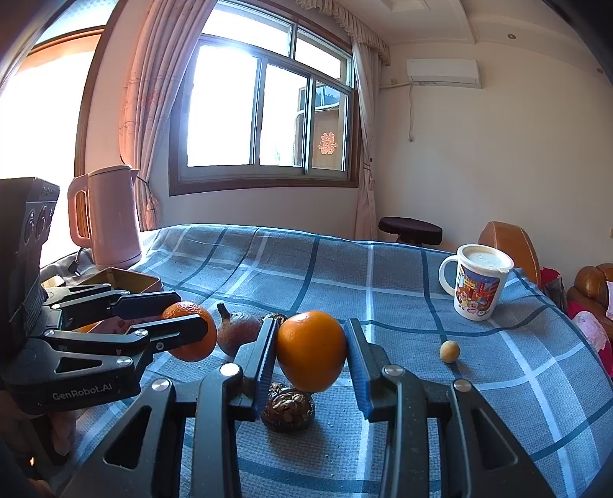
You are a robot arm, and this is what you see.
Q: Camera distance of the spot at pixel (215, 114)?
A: about 117.9 cm
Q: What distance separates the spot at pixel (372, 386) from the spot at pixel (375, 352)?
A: about 2.1 cm
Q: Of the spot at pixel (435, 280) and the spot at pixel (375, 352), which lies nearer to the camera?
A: the spot at pixel (375, 352)
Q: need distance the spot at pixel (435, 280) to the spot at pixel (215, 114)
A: about 150.0 cm
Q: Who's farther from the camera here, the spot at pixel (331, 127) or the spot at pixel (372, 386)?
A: the spot at pixel (331, 127)
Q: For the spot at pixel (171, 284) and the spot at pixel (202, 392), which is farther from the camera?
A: the spot at pixel (171, 284)
